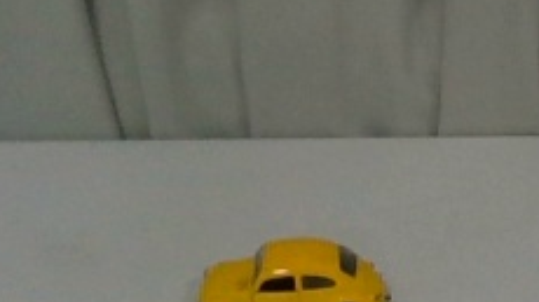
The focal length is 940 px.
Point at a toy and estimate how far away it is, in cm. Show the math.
Position in the image: (303, 282)
Endpoints: (200, 291), (380, 278)
Apparent span = √((380 − 200)² + (291 − 278)²) = 180 px
True span ≈ 9.6 cm
Distance from the camera = focal length × true span ÷ apparent span = 940 × 9.6 ÷ 180 = 50.1 cm
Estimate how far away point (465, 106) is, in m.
0.656
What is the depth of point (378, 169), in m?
0.668
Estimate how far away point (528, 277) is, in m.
0.555
